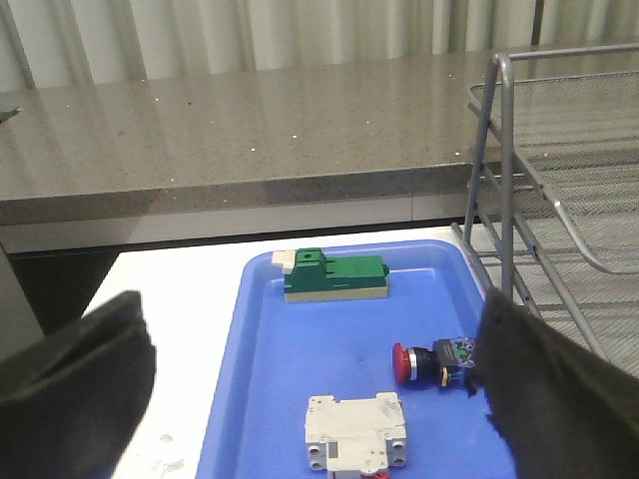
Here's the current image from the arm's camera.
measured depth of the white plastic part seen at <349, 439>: 14.4 in.
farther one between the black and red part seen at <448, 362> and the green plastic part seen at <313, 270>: The green plastic part.
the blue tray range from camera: 19.3 in.
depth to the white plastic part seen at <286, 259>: 21.6 in.
